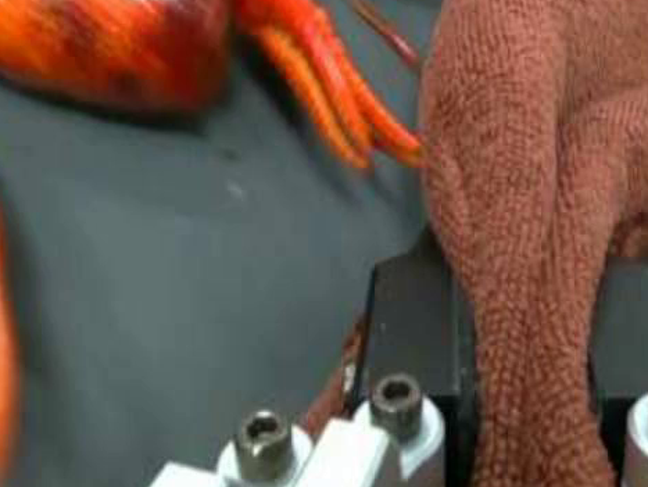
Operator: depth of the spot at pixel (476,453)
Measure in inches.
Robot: 3.7
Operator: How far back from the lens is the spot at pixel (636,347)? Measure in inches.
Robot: 3.7
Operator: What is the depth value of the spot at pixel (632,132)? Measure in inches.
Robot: 4.8
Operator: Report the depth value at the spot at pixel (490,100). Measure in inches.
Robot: 4.4
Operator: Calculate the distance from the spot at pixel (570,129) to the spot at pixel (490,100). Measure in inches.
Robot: 0.7
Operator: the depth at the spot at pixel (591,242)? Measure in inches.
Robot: 4.1
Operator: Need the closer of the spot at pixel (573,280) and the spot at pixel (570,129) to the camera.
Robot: spot at pixel (573,280)
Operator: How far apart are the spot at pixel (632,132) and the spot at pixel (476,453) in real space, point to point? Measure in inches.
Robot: 2.4
